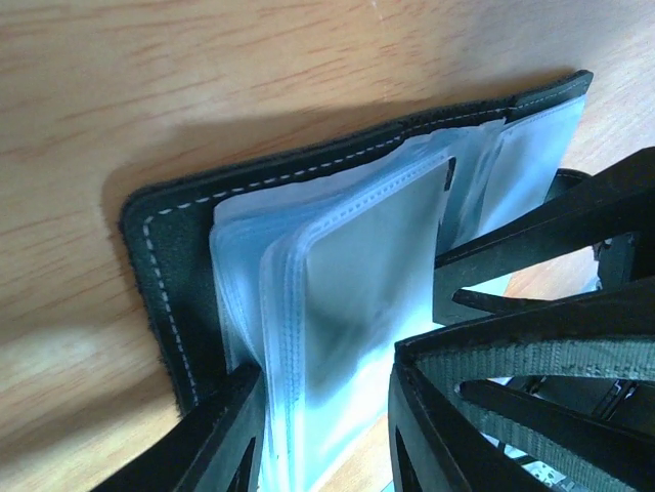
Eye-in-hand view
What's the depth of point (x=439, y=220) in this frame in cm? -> About 10.6 cm.
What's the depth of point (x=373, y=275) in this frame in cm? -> About 9.2 cm.
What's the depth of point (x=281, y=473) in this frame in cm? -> About 9.9 cm.
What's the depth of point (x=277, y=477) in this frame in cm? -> About 9.9 cm.
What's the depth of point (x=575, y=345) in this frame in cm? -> About 7.1 cm.
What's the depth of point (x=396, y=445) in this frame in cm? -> About 9.0 cm.
